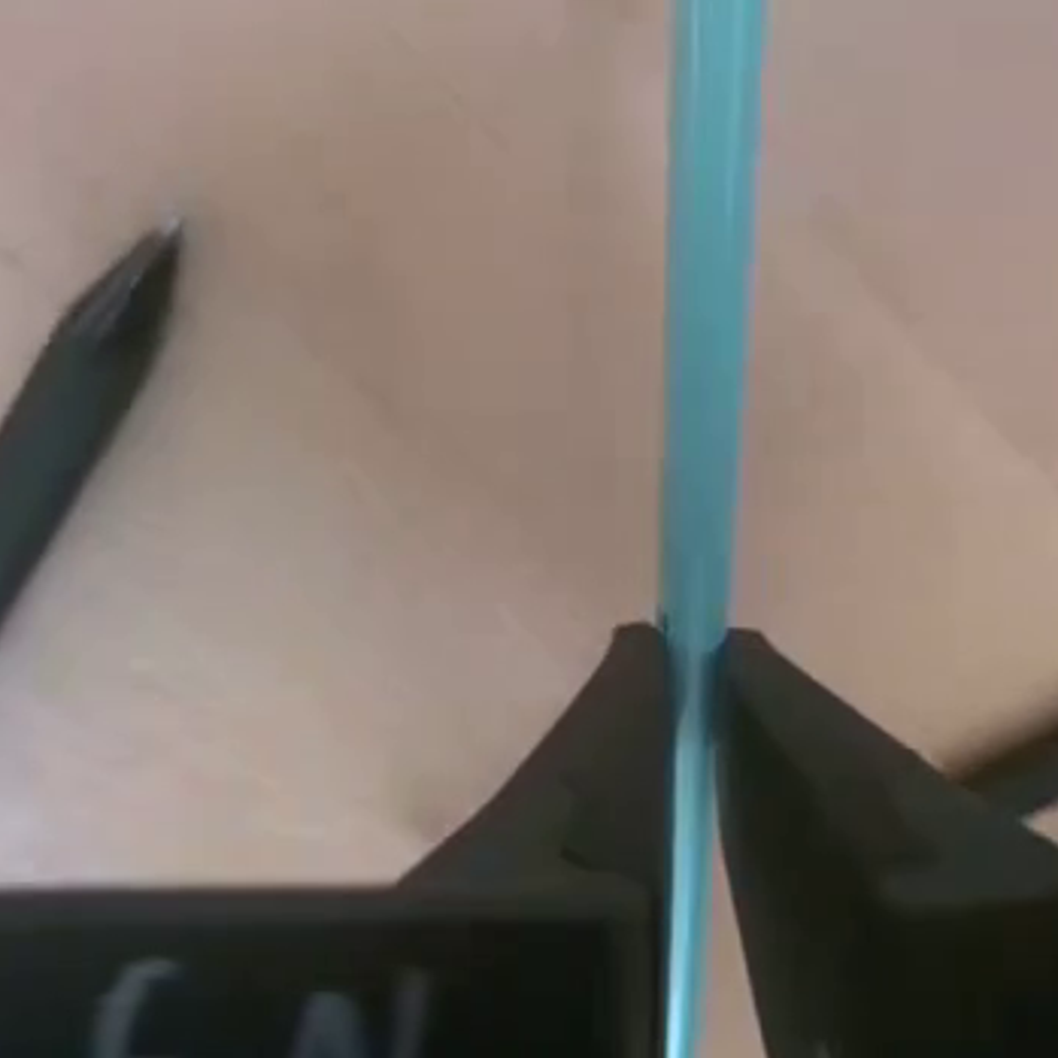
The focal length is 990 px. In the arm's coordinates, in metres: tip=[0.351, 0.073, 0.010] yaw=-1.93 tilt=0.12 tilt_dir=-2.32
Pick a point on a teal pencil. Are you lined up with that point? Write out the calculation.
Teal pencil: at (710, 307)
Going straight down, the gripper lands at: (674, 593)
Offset right in the picture ≈ 0.003 m
Offset up in the picture ≈ 0.037 m
Picture right, in the arm's axes = (cos(yaw), sin(yaw)) = (cos(-1.93), sin(-1.93)) = (-0.352, -0.936)
Picture up, in the arm's axes = (-sin(yaw), cos(yaw)) = (0.936, -0.352)
Move = offset right · picture right + offset up · picture up = 0.003 · (-0.352, -0.936) + 0.037 · (0.936, -0.352) = (0.034, -0.016) m
Goal = tip + move = (0.351, 0.073) + (0.034, -0.016) = (0.385, 0.057) m
Distance to move = √(0.034² + (-0.016)²) = 0.038 m
Lined up (within 0.02 m)? 0.038 ≥ 0.02, so no
